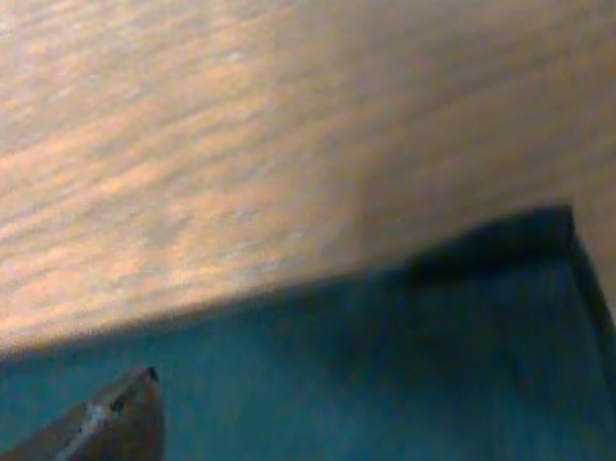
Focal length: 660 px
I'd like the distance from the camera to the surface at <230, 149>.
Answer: 6.8 inches
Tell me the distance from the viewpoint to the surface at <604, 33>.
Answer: 5.9 inches
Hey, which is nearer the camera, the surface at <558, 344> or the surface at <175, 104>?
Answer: the surface at <558, 344>
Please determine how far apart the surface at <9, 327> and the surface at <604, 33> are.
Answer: 6.6 inches
